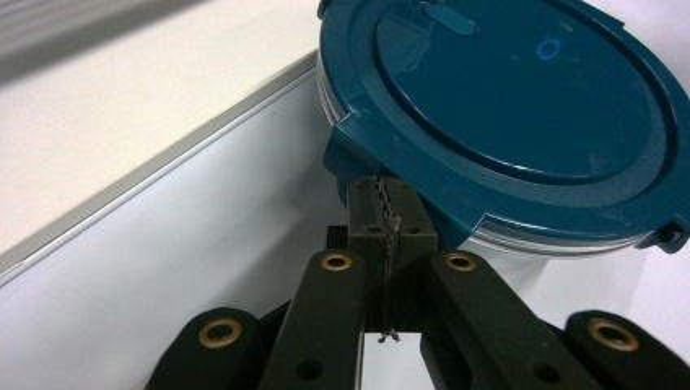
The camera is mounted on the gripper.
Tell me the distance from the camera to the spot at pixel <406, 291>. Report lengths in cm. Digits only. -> 7.8
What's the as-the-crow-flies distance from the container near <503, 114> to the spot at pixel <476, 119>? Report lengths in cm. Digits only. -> 1.0
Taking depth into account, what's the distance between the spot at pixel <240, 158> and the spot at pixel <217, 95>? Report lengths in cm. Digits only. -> 3.4
